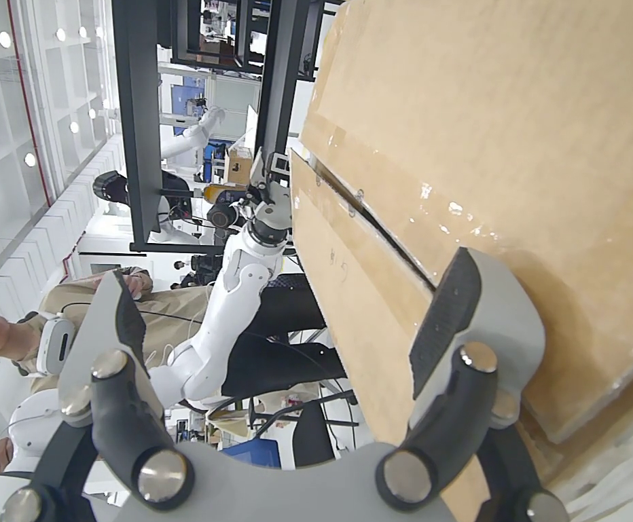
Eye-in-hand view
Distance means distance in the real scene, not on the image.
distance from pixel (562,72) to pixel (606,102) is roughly 0.017 m
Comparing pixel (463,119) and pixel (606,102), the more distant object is pixel (463,119).
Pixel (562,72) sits 0.082 m from the camera.
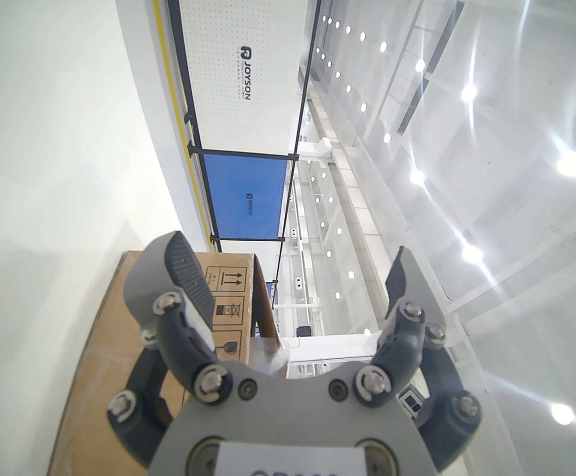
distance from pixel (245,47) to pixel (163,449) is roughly 2.263 m
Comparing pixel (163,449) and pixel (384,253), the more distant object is pixel (384,253).
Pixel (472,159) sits 3.749 m from the camera.
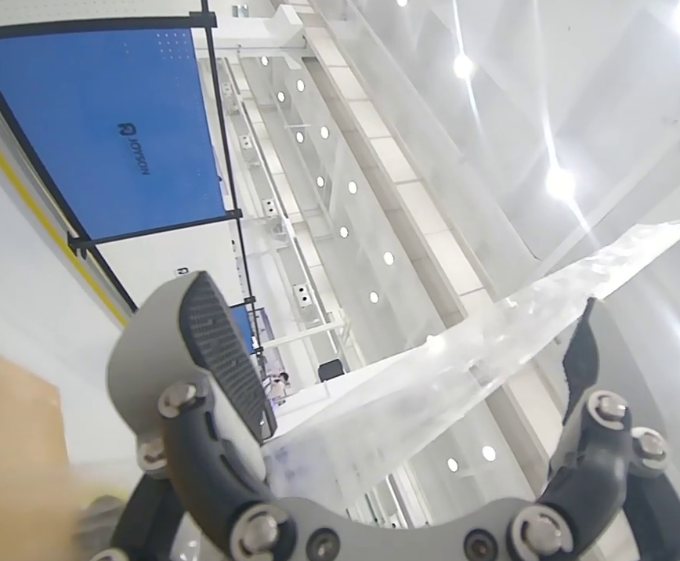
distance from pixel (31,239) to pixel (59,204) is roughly 0.367 m
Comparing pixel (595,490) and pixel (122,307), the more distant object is pixel (122,307).
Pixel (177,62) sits 2.024 m from the camera.
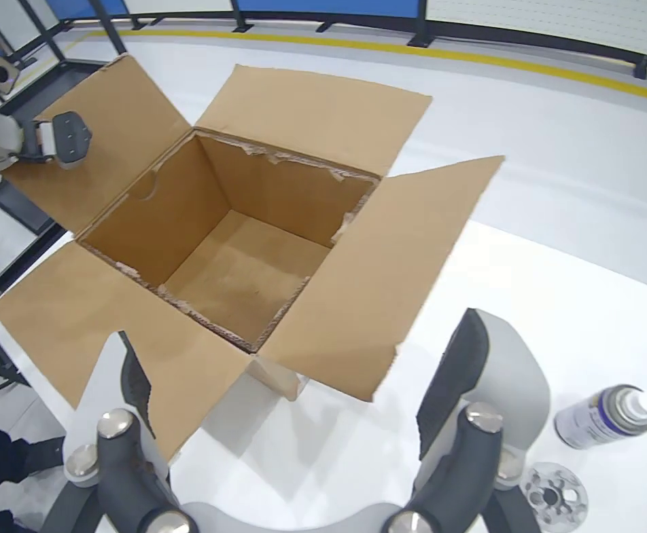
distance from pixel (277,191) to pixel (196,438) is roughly 0.345 m
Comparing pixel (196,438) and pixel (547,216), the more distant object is pixel (547,216).
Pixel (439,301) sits 0.444 m from the camera.
